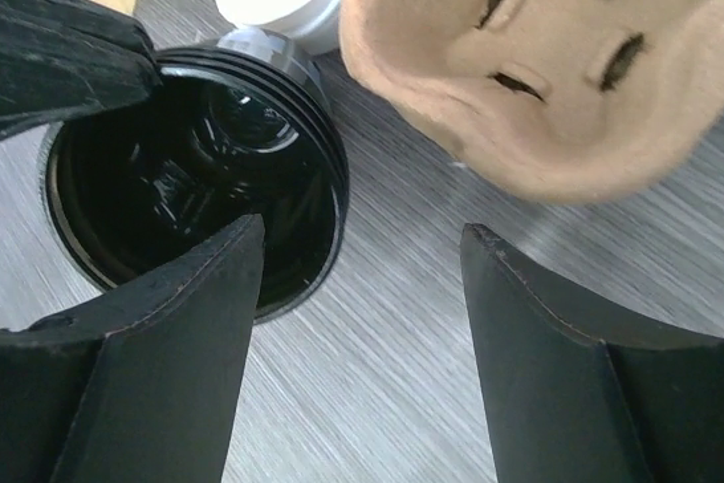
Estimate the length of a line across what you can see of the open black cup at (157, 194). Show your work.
Physical span ~ 8.7 cm
Edge pixels: (47, 211), (347, 165)
Span in the image = sqrt((347 - 47)**2 + (211 - 165)**2) = 304 px
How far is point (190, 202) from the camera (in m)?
0.176
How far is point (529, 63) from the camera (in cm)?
17.2
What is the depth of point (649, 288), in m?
0.177
